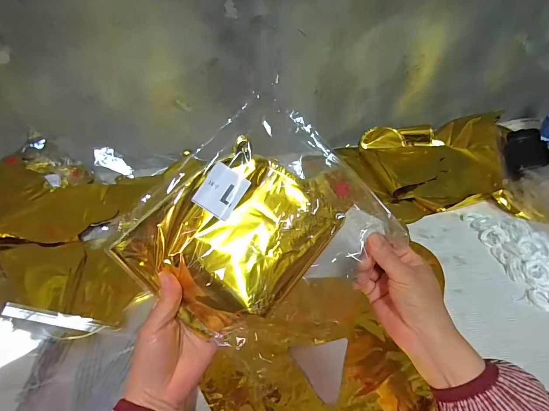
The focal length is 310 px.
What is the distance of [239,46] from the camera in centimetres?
50.7

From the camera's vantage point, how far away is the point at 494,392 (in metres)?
0.259

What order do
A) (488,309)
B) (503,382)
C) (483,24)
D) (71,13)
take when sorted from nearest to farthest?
(503,382), (488,309), (71,13), (483,24)

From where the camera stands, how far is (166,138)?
24.26 inches

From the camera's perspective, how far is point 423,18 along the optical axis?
20.34 inches

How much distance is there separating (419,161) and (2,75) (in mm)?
742

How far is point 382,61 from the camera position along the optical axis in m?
0.564

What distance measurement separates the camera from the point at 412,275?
0.304 metres

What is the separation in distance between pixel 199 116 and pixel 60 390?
0.463 metres

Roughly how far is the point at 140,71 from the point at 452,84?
583 mm

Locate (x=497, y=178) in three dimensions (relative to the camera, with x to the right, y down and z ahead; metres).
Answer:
(0.400, -0.048, 0.559)

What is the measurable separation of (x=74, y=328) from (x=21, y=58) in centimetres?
41.7

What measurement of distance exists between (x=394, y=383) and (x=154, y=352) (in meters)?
0.261

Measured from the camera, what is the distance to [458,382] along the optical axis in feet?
0.899

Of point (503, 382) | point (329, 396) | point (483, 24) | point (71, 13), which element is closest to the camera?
point (503, 382)

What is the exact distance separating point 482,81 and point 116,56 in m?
0.676

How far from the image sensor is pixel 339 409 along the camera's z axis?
1.095 ft

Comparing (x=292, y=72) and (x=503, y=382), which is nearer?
(x=503, y=382)

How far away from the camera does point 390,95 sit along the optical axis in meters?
0.610

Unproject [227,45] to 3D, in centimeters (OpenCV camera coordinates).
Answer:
(-7.8, -26.2, 50.9)

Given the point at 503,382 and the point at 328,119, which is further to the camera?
the point at 328,119

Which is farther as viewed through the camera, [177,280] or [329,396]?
[329,396]

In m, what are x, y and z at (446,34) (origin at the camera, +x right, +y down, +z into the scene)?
(0.297, -0.296, 0.539)
